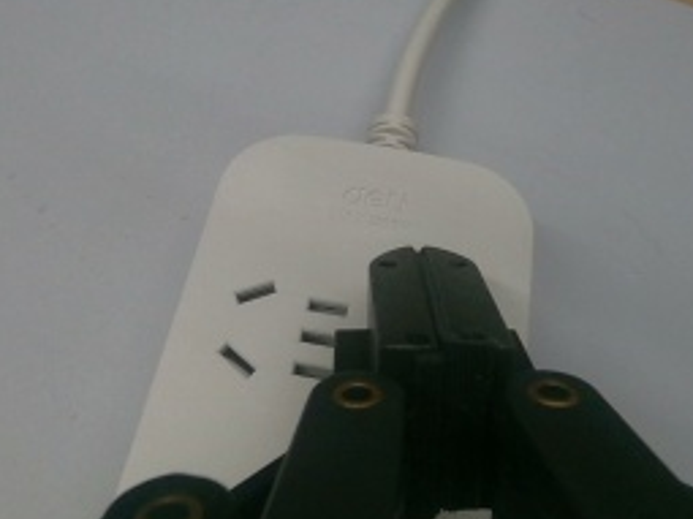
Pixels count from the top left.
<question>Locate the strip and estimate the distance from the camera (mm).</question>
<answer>x=322, y=235, 118 mm</answer>
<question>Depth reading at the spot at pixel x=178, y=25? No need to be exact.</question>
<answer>~183 mm.</answer>
